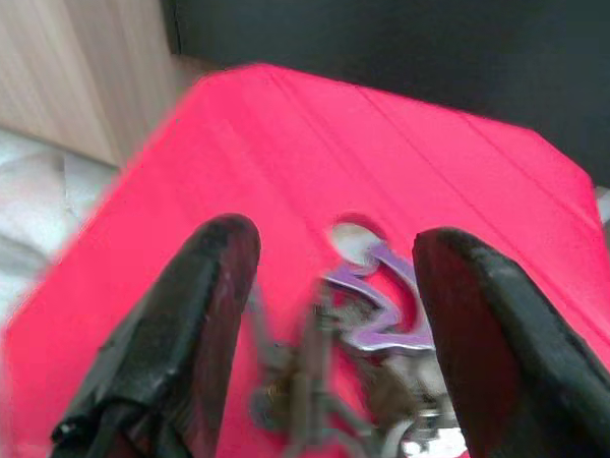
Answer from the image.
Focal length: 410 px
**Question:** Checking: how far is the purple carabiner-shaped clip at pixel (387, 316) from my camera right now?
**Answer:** 17.1 cm

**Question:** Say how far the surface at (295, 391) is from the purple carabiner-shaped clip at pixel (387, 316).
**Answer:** 5.0 cm

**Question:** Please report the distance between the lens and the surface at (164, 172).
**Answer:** 22.5 cm

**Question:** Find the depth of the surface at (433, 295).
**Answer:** 9.2 cm

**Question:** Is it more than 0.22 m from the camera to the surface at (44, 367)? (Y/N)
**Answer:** N

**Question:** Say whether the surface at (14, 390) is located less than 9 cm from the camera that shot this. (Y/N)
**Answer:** N

